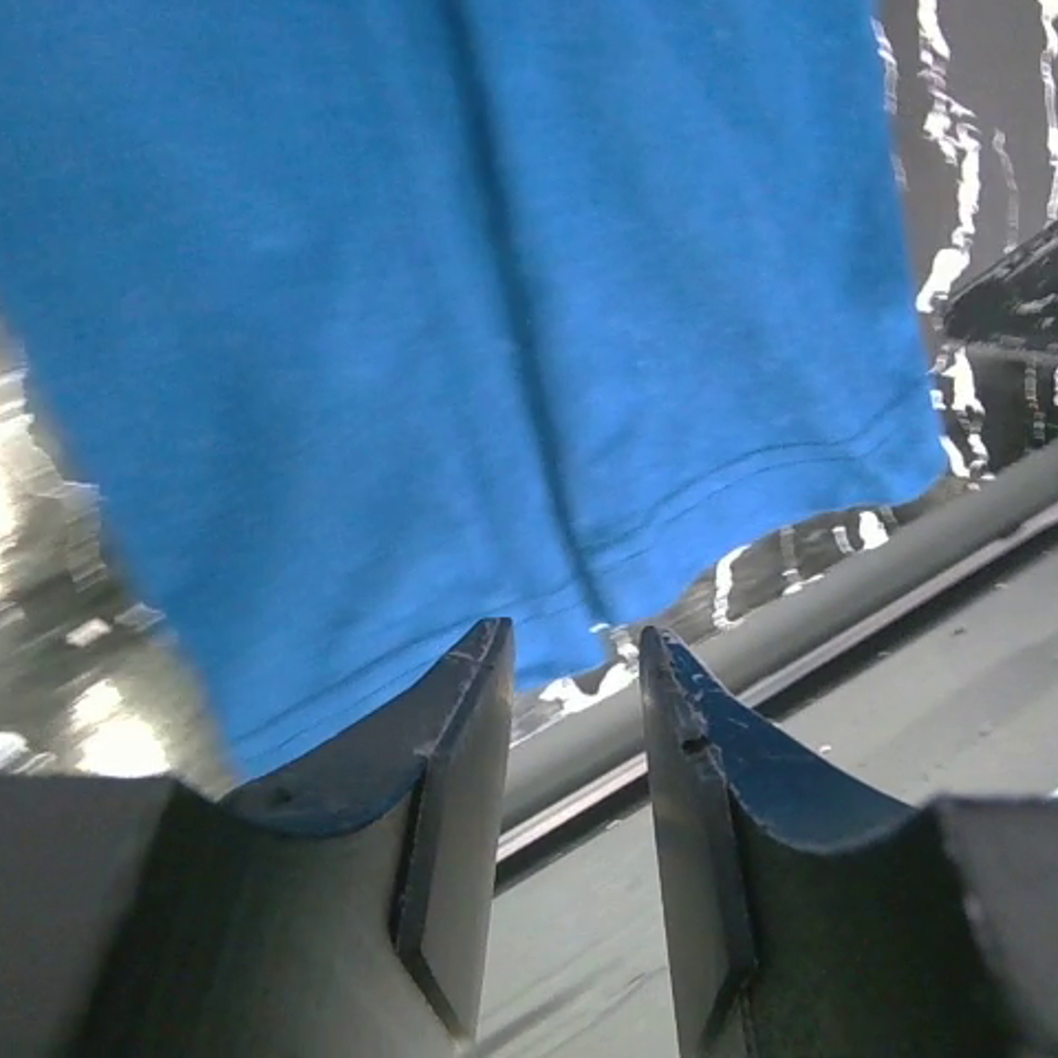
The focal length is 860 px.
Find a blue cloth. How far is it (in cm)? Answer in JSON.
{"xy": [430, 318], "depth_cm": 18.8}
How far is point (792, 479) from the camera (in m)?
0.244
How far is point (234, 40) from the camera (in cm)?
15.8
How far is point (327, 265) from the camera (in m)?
0.178
